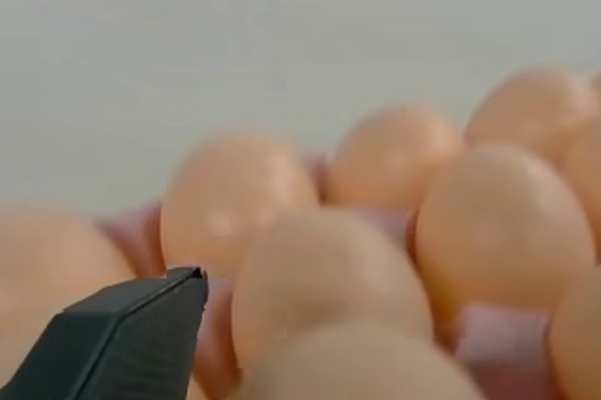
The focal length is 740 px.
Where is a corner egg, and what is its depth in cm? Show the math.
Position in the image: (504, 238)
Edges: (417, 240), (584, 218)
Size in pixels = √((584 - 417)² + (240 - 218)²) = 168 px
Actual size ≈ 3.5 cm
Distance from the camera = focal length × actual size / size in pixels = 740 × 3.5 / 168 = 15.4 cm
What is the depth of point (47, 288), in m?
0.15
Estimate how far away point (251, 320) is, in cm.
13.4
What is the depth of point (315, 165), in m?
0.19
